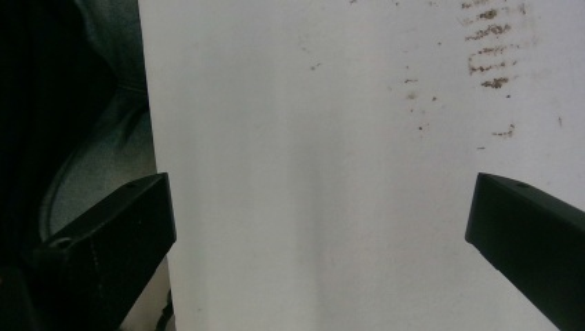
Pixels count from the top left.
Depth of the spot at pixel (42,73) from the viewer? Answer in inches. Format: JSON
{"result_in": 10.6}

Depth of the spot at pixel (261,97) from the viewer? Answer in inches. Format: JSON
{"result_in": 8.2}

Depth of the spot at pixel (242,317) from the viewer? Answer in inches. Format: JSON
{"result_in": 8.3}

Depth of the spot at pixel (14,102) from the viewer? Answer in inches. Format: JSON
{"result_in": 10.1}

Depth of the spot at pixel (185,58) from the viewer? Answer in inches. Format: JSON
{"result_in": 8.4}

